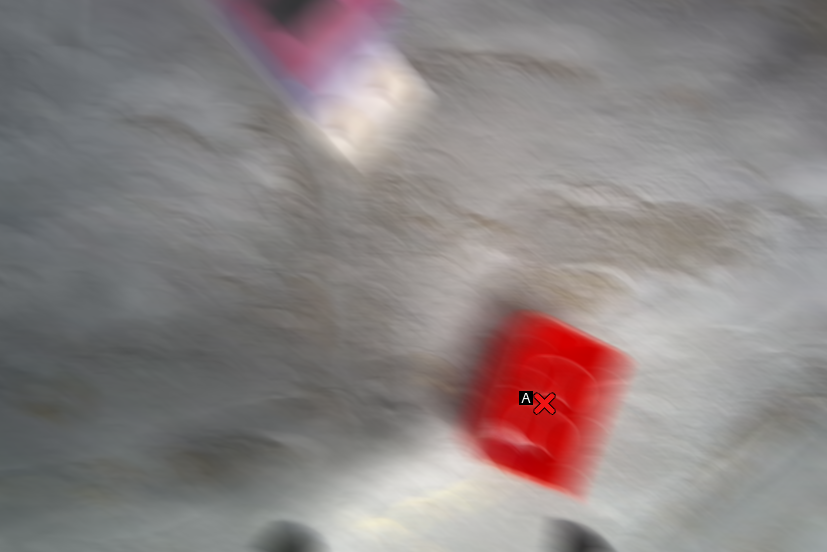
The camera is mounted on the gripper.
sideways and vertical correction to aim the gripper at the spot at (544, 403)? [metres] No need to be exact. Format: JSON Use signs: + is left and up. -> {"left_m": -0.03, "up_m": 0.00}
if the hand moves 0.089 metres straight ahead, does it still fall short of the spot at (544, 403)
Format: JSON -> {"answer": false}
